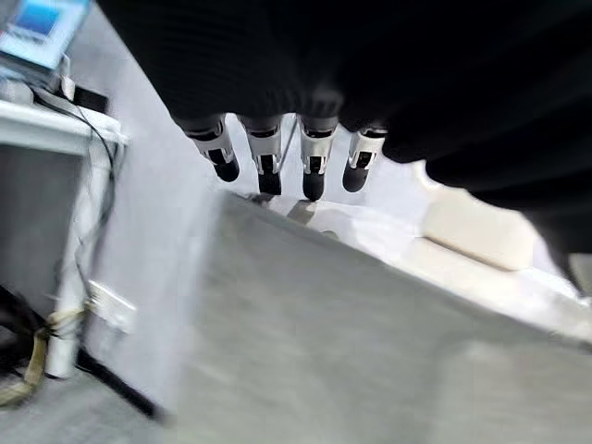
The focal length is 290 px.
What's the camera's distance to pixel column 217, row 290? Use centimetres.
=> 12.5 centimeters
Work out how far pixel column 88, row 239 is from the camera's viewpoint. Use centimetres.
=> 64.6 centimeters
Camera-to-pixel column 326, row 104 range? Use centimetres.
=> 6.3 centimeters
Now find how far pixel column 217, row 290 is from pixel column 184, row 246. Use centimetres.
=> 56.7 centimeters
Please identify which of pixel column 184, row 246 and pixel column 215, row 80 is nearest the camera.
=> Pixel column 215, row 80
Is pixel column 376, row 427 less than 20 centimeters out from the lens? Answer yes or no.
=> Yes
